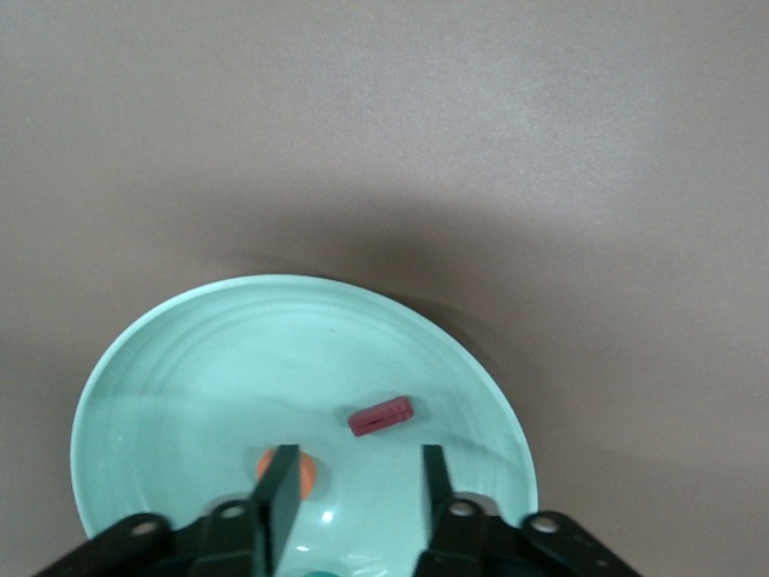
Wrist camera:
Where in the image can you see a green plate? <180, 385>
